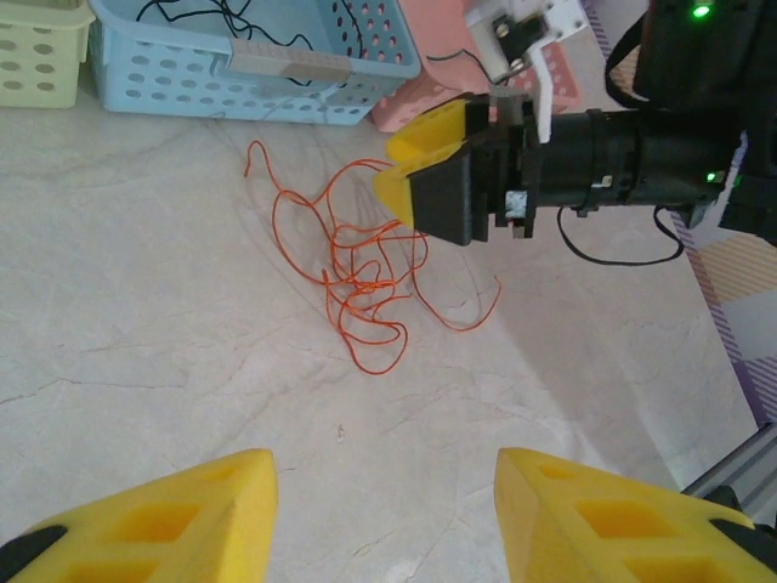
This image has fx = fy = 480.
Would someone who claims the blue basket at (154,66) lies right of the image centre be mistaken?
=> Yes
Would rotating the camera to the right push the blue basket at (154,66) further from the centre of view?
=> Yes
